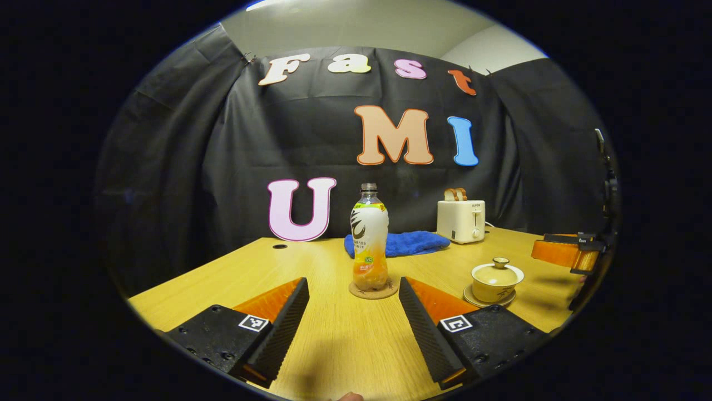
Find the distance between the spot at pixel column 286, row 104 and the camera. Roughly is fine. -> 70 centimetres
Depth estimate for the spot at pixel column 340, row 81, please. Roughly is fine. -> 72 centimetres
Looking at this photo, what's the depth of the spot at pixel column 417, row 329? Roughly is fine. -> 8 centimetres
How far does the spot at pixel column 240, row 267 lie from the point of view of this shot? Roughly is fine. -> 37 centimetres
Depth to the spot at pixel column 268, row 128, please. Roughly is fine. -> 69 centimetres
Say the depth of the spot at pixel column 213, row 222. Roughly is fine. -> 62 centimetres
